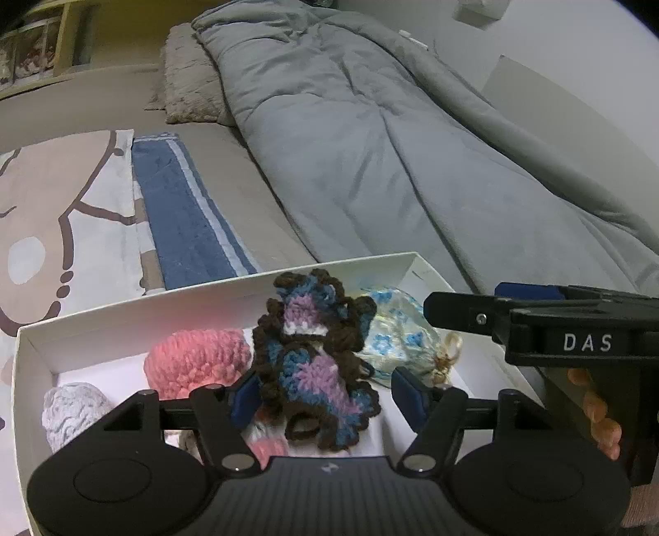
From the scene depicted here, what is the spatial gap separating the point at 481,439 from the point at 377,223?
22.9cm

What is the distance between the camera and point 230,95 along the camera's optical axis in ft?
1.394

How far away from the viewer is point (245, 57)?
1.322 feet

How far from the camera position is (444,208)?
275 mm

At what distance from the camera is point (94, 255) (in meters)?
0.200

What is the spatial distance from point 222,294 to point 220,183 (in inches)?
9.90

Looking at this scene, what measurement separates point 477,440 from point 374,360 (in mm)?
112

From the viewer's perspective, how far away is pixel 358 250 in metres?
0.321

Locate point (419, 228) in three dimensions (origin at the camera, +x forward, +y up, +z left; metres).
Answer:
(0.288, 0.072, -0.088)

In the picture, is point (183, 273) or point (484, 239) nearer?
point (183, 273)

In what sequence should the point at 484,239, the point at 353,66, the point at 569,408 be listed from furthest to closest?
the point at 353,66, the point at 484,239, the point at 569,408

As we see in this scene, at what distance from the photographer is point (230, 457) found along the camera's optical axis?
0.204ft

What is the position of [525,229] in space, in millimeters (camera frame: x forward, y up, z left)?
(241, 68, -183)

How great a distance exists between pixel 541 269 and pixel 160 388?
0.296 meters

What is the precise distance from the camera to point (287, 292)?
0.133 metres

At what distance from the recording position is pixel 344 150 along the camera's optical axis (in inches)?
13.07

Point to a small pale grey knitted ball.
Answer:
[70,406]

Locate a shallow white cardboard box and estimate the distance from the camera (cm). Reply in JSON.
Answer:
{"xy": [136, 303], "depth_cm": 14.5}

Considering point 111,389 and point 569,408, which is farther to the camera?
point 569,408
